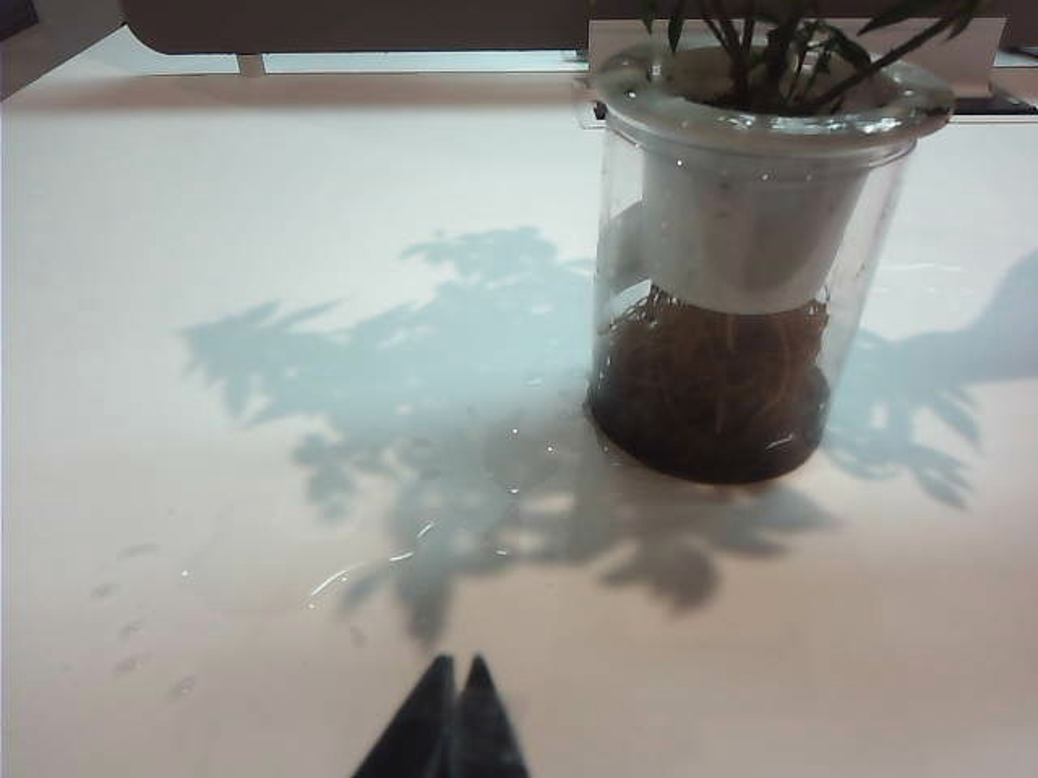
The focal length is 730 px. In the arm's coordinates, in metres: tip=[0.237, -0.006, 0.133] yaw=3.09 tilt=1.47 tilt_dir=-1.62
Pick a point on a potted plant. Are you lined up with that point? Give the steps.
Potted plant: at (740, 260)
Spot straight below the gripper: below the image
Gap right in the image ≈ 0.071 m
Gap up in the image ≈ 0.157 m
Image right, in the arm's axes = (cos(yaw), sin(yaw)) = (cos(3.09), sin(3.09)) = (-0.999, 0.052)
Image up, in the arm's axes = (-sin(yaw), cos(yaw)) = (-0.052, -0.999)
Move = gap right · image right + gap up · image up = 0.071 · (-0.999, 0.052) + 0.157 · (-0.052, -0.999) = (-0.079, -0.153) m
Goal = tip + move = (0.237, -0.006) + (-0.079, -0.153) = (0.158, -0.159) m
Distance to move = √((-0.079)² + (-0.153)²) = 0.172 m
Lined up (within 0.02 m)? 0.172 ≥ 0.02, so no
